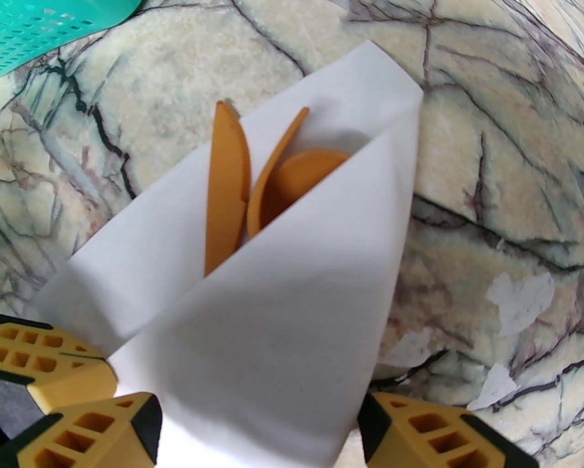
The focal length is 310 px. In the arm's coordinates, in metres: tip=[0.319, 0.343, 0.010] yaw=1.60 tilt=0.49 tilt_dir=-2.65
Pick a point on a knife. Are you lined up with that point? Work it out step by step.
Knife: pixel (226, 183)
Going straight down, the gripper lands at: (270, 389)
Error right in the image ~ -0.016 m
Error up in the image ~ 0.065 m
Image right, in the arm's axes = (cos(yaw), sin(yaw)) = (cos(1.60), sin(1.60)) = (-0.029, 1.000)
Image up, in the arm's axes = (-sin(yaw), cos(yaw)) = (-1.000, -0.029)
Move = error right * image right + error up * image up = -0.016 * (-0.029, 1.000) + 0.065 * (-1.000, -0.029) = (-0.065, -0.018) m
Target = tip + move = (0.319, 0.343) + (-0.065, -0.018) = (0.254, 0.325) m
Length of the move = sqrt((-0.065)**2 + (-0.018)**2) = 0.067 m
Lined up (within 0.02 m)? 0.067 >= 0.02, so no
